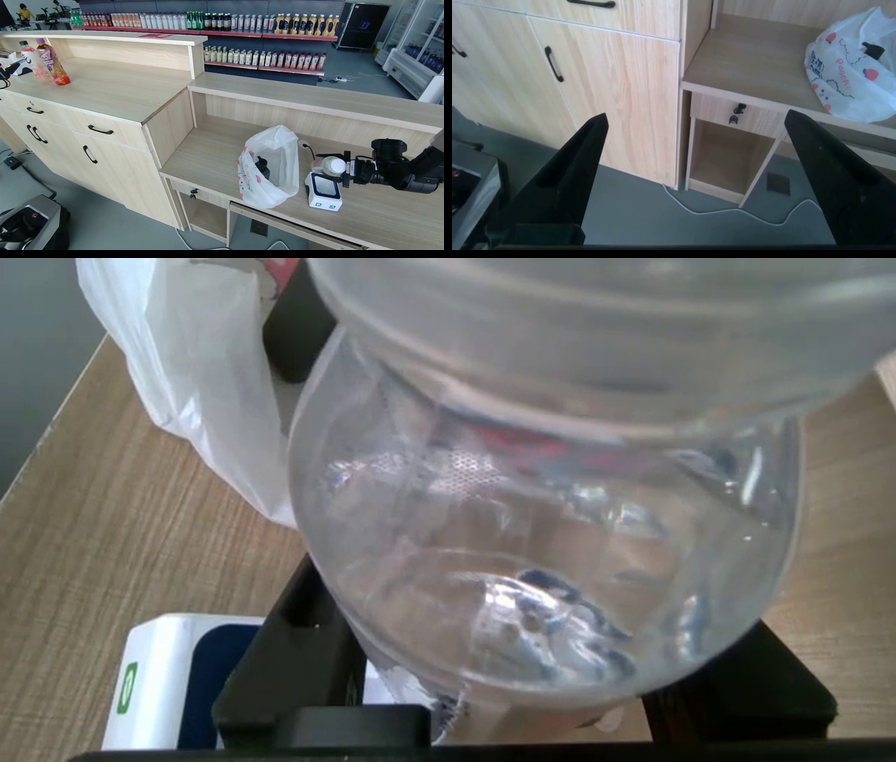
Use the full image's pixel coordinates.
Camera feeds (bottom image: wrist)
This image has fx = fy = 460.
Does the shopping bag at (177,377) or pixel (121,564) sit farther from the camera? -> Pixel (121,564).
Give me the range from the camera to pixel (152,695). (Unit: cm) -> 16.9 cm.
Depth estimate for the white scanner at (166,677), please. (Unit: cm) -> 17.0 cm.
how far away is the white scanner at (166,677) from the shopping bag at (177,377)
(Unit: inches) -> 4.5 in.
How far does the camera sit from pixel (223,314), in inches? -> 9.6 in.
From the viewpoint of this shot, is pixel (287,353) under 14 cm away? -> No.
